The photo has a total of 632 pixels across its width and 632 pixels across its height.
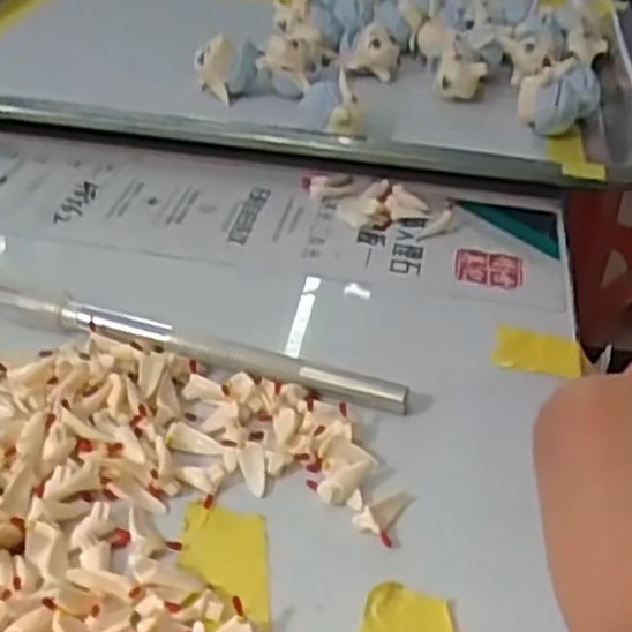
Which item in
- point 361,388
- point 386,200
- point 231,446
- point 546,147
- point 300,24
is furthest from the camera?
point 300,24

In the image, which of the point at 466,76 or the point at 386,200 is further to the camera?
the point at 466,76

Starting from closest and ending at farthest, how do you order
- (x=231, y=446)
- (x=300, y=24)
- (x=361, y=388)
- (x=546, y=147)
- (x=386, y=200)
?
(x=231, y=446), (x=361, y=388), (x=386, y=200), (x=546, y=147), (x=300, y=24)

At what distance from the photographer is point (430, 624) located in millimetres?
186

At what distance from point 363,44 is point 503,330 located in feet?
0.656

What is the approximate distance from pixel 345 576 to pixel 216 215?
169 mm

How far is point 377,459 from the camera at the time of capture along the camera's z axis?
227 mm

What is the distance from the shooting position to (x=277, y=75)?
1.316 feet

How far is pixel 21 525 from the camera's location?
19.6cm

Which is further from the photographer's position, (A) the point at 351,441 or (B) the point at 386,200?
(B) the point at 386,200

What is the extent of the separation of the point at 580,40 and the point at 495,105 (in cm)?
8.1

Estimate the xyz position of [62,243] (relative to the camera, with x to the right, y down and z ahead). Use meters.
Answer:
(-0.086, -0.024, 0.308)

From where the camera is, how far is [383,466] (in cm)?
22.6

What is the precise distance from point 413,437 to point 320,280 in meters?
0.079

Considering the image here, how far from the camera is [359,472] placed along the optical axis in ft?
0.708

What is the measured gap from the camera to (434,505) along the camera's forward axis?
21.7 centimetres

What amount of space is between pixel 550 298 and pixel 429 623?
0.456 feet

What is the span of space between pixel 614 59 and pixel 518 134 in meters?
0.103

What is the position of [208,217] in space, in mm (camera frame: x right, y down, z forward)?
(-39, -36, 330)

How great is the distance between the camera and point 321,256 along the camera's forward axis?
1.020ft

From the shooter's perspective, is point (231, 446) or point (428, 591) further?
point (231, 446)

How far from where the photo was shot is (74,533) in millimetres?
197

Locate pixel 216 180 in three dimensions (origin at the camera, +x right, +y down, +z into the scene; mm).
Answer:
(-39, -52, 353)
